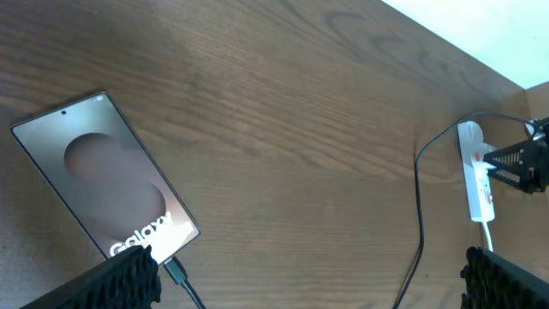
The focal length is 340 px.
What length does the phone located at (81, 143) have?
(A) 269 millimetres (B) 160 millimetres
B
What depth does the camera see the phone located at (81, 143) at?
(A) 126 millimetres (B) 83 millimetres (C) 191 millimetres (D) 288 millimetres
D
